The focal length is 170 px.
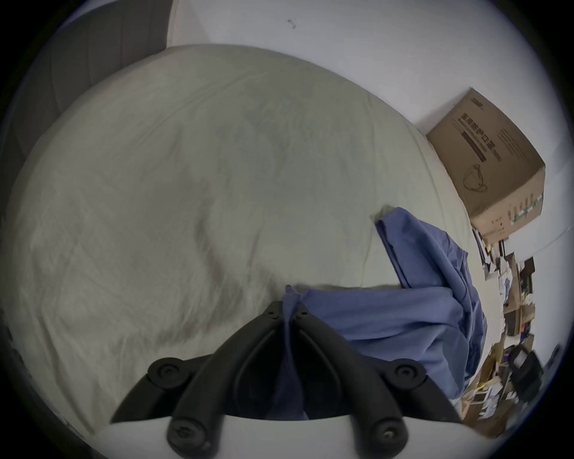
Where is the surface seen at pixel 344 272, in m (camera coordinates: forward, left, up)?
(0.133, -0.047, -0.035)

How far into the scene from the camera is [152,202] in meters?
0.105

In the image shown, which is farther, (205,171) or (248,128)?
(248,128)

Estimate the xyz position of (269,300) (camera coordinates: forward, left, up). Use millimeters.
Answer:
(107, 12, -47)

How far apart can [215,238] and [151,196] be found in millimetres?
67

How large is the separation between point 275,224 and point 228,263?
0.151 ft

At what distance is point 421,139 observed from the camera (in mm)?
543

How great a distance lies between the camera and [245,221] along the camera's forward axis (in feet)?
0.407

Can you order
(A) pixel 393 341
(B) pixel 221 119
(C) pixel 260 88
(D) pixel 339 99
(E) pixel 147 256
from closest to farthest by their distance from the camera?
1. (E) pixel 147 256
2. (A) pixel 393 341
3. (B) pixel 221 119
4. (C) pixel 260 88
5. (D) pixel 339 99

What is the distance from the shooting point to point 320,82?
1.127 feet

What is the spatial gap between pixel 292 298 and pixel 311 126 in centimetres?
21.6

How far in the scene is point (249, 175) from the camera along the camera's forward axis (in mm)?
142

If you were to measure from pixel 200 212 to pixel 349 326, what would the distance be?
0.468 feet

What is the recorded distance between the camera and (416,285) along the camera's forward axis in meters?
0.150

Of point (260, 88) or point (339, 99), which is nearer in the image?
point (260, 88)

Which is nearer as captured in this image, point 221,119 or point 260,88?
point 221,119

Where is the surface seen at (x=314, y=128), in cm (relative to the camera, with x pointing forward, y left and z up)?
(20.7, -3.7, 14.1)

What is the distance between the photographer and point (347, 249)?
14.3cm

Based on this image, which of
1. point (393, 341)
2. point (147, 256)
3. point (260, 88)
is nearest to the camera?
point (147, 256)

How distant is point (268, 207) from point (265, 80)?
298 mm

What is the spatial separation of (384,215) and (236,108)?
23.0 cm

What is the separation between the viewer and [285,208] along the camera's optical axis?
139mm

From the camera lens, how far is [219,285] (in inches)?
3.97
